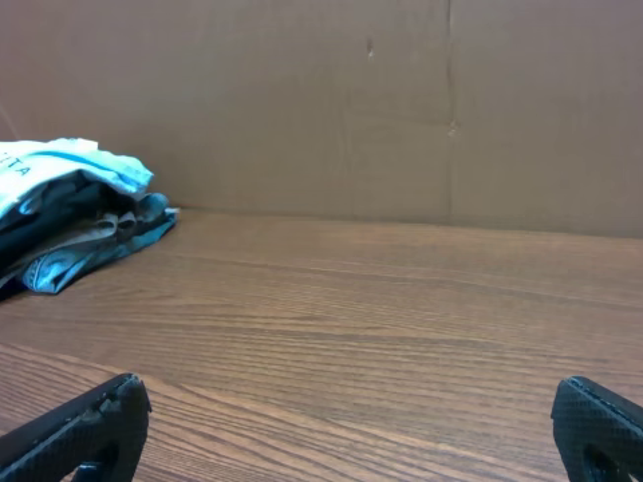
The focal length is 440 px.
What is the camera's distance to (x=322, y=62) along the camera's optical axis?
0.588 metres

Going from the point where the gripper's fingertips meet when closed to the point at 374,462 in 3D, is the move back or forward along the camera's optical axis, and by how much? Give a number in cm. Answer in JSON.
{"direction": "forward", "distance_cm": 19.4}

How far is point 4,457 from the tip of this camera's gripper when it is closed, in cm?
5.9

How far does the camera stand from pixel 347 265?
54.5cm

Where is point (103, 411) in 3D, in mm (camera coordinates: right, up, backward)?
(-40, -31, -82)

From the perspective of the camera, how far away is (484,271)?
0.498 meters

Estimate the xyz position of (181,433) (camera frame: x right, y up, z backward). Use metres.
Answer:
(-0.105, -0.145, -0.333)

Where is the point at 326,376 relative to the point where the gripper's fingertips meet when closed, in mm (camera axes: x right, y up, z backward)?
(-1, -81, -275)

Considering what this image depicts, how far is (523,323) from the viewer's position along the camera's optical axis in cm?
40.2

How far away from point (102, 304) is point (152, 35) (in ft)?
1.342

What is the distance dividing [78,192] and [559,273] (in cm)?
58.5

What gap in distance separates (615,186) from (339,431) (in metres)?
0.462

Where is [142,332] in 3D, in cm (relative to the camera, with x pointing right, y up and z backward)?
(-18.4, -9.5, -46.1)

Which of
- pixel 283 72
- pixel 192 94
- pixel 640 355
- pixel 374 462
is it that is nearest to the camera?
pixel 374 462

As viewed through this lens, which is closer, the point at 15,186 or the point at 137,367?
the point at 137,367

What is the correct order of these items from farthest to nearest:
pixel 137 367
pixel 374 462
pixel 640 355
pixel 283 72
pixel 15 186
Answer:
pixel 283 72 > pixel 15 186 > pixel 137 367 > pixel 640 355 > pixel 374 462

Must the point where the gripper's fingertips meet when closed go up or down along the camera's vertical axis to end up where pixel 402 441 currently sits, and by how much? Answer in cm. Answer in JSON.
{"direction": "down", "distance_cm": 10.6}

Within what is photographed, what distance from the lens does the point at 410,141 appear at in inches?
23.40

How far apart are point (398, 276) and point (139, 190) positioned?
1.264 ft

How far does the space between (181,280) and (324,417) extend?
0.989 ft

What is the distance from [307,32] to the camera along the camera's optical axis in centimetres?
57.8

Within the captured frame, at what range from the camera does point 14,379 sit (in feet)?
1.360

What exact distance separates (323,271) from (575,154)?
349 millimetres

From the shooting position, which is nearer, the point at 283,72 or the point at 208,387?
the point at 208,387

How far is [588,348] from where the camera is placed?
359 millimetres

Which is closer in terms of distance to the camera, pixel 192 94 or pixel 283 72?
pixel 283 72

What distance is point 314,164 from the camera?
664 mm
